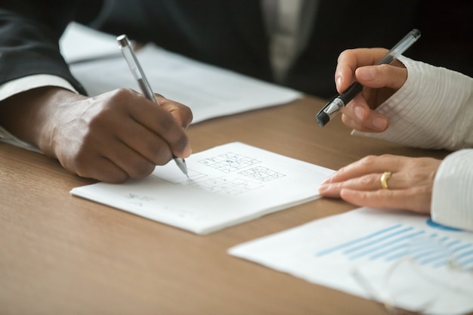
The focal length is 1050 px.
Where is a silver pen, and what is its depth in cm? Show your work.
Position in the image: (142, 82)
Opposite edges: (119, 35), (187, 176)
Span in pixels = sqrt((187 - 119)**2 + (176 - 35)**2) = 157 px
True span ~ 13.5 cm
Distance = focal length * true span / span in pixels = 1050 * 13.5 / 157 = 90.3 cm
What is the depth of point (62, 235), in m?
0.819
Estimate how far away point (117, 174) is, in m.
0.906
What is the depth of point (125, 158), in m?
0.901
